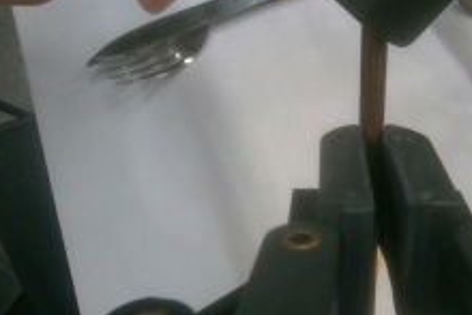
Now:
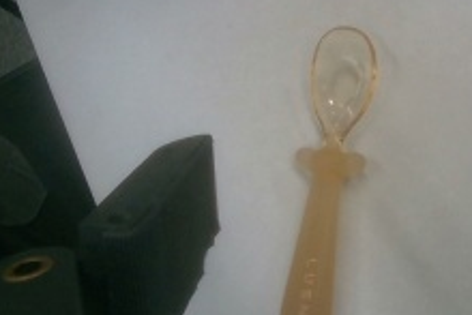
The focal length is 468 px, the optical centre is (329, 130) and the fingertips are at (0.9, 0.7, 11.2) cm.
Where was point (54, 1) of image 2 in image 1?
[74, 116]
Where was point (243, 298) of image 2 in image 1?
out of view
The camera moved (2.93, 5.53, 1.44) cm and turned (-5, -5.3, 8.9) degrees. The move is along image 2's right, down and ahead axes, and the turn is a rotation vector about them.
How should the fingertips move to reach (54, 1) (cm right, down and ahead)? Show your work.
Same point in image 1: (74, 116)
Lens distortion: small
With the camera's turn undone = (74, 116) rotated by (5, 5.3, -8.9) degrees = (125, 111)
Disparity in y = 111 - 1 = 110 px
Pixels from centre = 111 - 130 = -19 px
Depth = (focal length × move down - pixels from centre × move ahead) / disparity = (468 × 5.53 - (-19) × 1.44) / 110 = (2588.04 - (-27.36)) / 110 = 2615.4 / 110 = 23.8 cm
Right of the camera ≈ -14.1 cm
Down from the camera ≈ -6.7 cm
From the fingertips = (right, down, depth) - fingertips = (-14.1, -6.7, 23.8) - (0.9, 0.7, 11.2) = (-15.0, -7.4, 12.6) cm
If I closed now, would that point be between the fingertips? no
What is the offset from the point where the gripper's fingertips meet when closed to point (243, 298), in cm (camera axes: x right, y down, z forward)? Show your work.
Same point in image 1: out of view, so can't triangulate
Depth ≈ 17.8 cm
Right of the camera = (x - centre x) × depth / focal length = (243 - 329) × 17.8 / 468 = -3.3 cm
Down from the camera = (y - centre y) × depth / focal length = (298 - 130) × 17.8 / 468 = 6.4 cm
From the fingertips = (right, down, depth) - fingertips = (-3.3, 6.4, 17.8) - (0.9, 0.7, 11.2) = (-4.2, 5.7, 6.6) cm
If I closed now, would that point be between the fingertips? no
